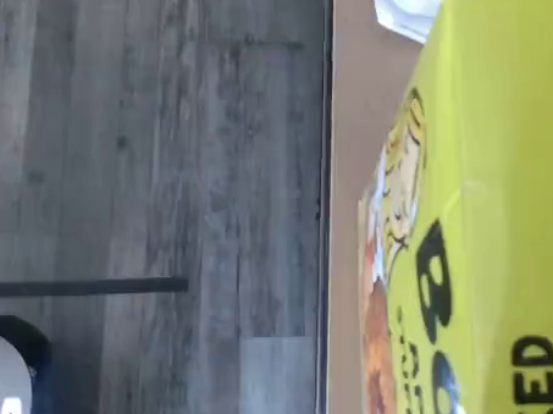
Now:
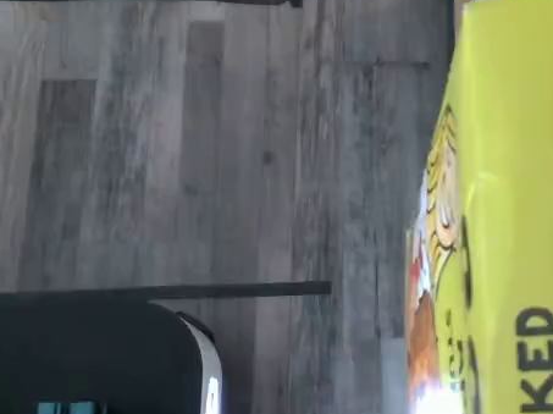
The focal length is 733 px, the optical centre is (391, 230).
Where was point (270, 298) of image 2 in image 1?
[121, 295]
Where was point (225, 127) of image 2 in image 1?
[76, 109]
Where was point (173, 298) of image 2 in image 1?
[14, 296]
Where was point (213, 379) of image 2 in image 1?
[9, 398]
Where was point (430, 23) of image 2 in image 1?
[304, 0]
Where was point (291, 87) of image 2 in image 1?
[150, 66]
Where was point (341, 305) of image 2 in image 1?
[198, 303]
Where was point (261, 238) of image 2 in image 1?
[113, 230]
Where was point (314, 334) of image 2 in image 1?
[168, 333]
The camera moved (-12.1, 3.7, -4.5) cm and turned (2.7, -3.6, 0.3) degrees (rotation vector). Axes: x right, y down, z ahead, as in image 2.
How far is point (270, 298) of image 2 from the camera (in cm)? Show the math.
In image 1: (121, 295)
Lens distortion: small
Corrected for the turn = (121, 295) rotated by (-2.7, 3.6, -0.3) degrees = (171, 330)
Shift in x = 171 − 270 = -99 px
Pixels from centre = 171 − 391 = -220 px
Depth = (focal length × move right − pixels from centre × move ahead) ÷ shift = (733 × (-12.1) − (-220) × (-4.5)) ÷ (-99) = (-8869.3 − 990) ÷ (-99) = -9859.3 ÷ (-99) = 99.6 cm
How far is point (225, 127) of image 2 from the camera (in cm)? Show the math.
In image 1: (76, 109)
Lens distortion: small
Corrected for the turn = (76, 109) rotated by (-2.7, 3.6, -0.3) degrees = (131, 148)
Shift in x = 131 − 225 = -94 px
Pixels from centre = 131 − 391 = -260 px
Depth = (focal length × move right − pixels from centre × move ahead) ÷ shift = (733 × (-12.1) − (-260) × (-4.5)) ÷ (-94) = (-8869.3 − 1170) ÷ (-94) = -10039.3 ÷ (-94) = 106.8 cm
